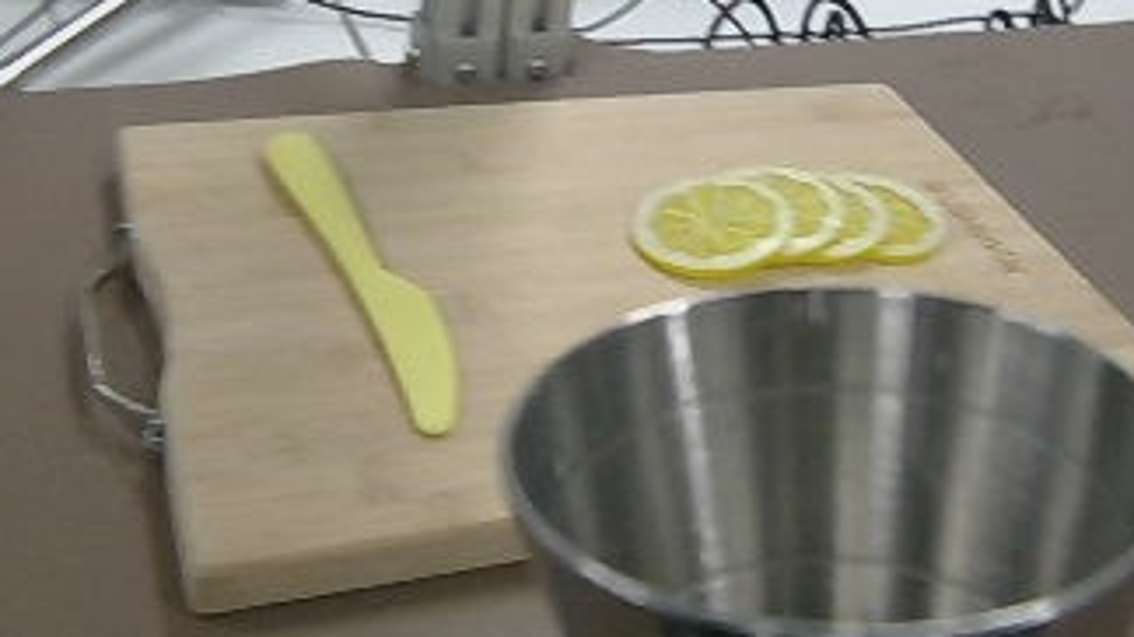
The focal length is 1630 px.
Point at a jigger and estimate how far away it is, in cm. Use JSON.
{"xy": [852, 530], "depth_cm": 14.7}
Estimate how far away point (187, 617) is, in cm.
42.4
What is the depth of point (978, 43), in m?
0.833
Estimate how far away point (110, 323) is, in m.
0.523
